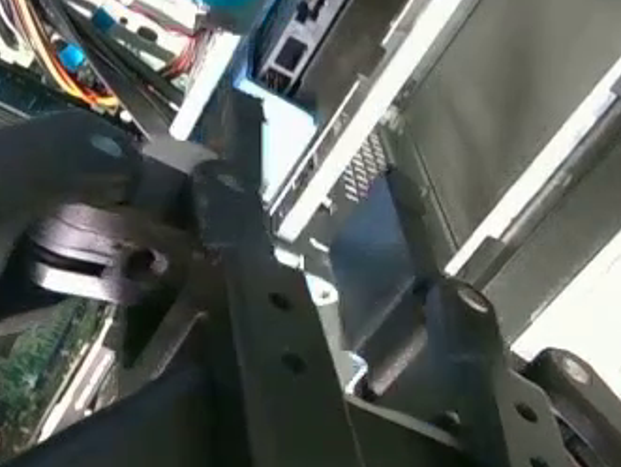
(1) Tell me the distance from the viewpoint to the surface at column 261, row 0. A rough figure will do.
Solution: The surface at column 261, row 0 lies at roughly 7 in from the camera.
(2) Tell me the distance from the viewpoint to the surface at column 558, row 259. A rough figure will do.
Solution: The surface at column 558, row 259 lies at roughly 7 in from the camera.
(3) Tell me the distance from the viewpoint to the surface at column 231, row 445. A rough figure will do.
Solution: The surface at column 231, row 445 lies at roughly 3 in from the camera.
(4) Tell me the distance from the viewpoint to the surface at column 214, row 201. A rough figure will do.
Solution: The surface at column 214, row 201 lies at roughly 4 in from the camera.
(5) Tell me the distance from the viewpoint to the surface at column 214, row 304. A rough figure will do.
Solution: The surface at column 214, row 304 lies at roughly 4 in from the camera.
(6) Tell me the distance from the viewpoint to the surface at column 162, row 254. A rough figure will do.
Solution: The surface at column 162, row 254 lies at roughly 4 in from the camera.
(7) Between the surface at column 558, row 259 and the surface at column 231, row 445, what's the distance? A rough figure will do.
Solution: The Euclidean distance from the surface at column 558, row 259 to the surface at column 231, row 445 measures 5 in.
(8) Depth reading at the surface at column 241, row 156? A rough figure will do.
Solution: The surface at column 241, row 156 is at a depth of 5 in.
